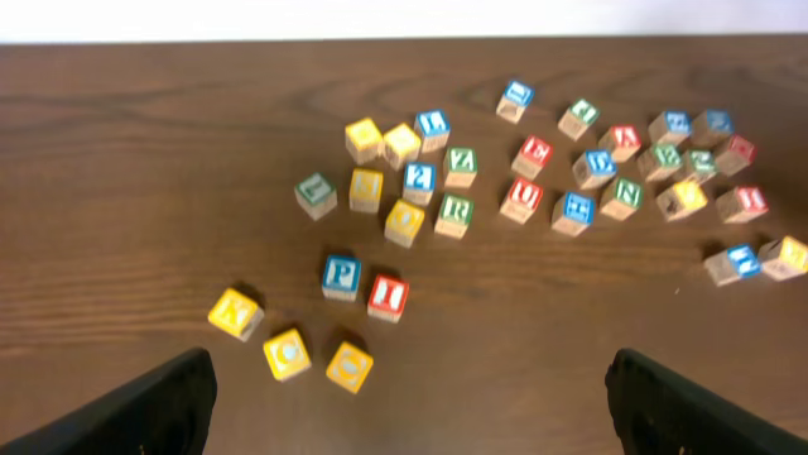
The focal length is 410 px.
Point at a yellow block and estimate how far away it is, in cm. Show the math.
Position in the image: (284, 348)
Endpoints: (278, 336), (295, 374)
Span in the image = √((295 − 278)² + (374 − 336)²) = 42 px
Physical span ≈ 3.4 cm
Depth = focal length × physical span ÷ span in the image = 410 × 3.4 ÷ 42 = 33.2 cm
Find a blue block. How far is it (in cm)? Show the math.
Position in the image: (344, 267)
Endpoints: (324, 271), (359, 276)
Span in the image = √((359 − 324)² + (276 − 271)²) = 35 px
Physical span ≈ 3.2 cm
Depth = focal length × physical span ÷ span in the image = 410 × 3.2 ÷ 35 = 37.5 cm
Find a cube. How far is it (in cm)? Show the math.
Position in the image: (236, 314)
Endpoints: (226, 331), (246, 297)
Span in the image = √((246 − 226)² + (331 − 297)²) = 39 px
Physical span ≈ 3.1 cm
Depth = focal length × physical span ÷ span in the image = 410 × 3.1 ÷ 39 = 32.6 cm
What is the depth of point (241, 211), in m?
0.413
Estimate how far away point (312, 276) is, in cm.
39.4
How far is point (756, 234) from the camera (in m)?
0.472
